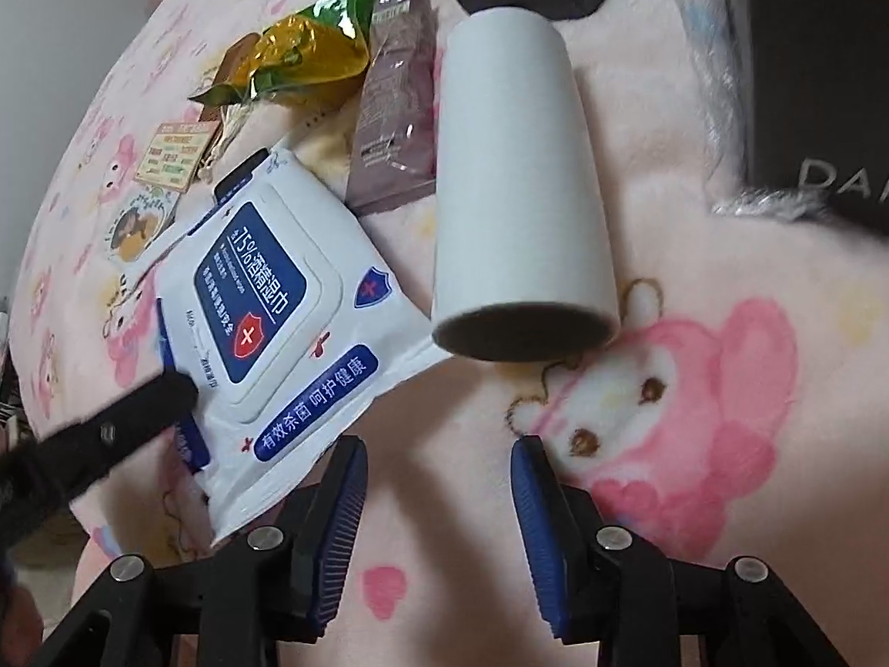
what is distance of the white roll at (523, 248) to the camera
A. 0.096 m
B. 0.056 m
A.

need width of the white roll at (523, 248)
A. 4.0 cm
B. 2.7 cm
A.

